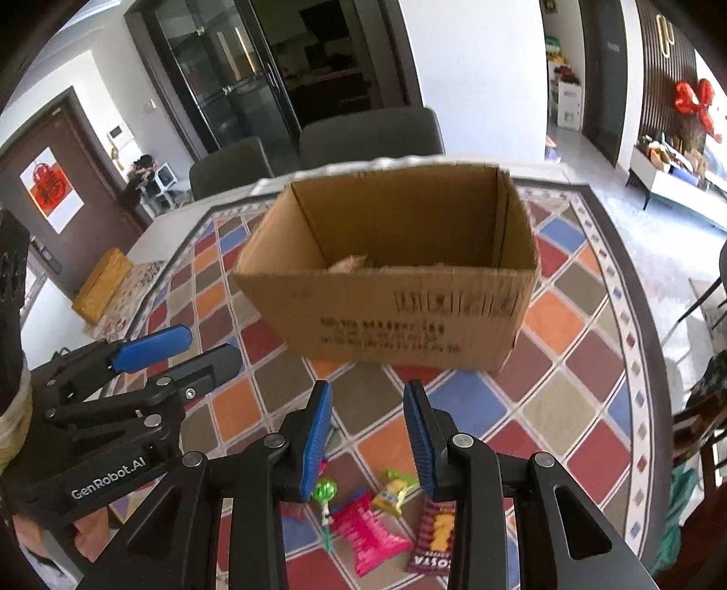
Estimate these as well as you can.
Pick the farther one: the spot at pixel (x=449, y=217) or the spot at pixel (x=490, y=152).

spot at pixel (x=490, y=152)

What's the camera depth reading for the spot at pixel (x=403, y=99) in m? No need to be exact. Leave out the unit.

1.06

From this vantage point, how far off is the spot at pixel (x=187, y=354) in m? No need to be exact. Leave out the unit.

0.38

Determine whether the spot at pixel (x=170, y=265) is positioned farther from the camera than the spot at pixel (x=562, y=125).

No.

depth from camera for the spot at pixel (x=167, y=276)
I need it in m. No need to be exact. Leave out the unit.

0.55

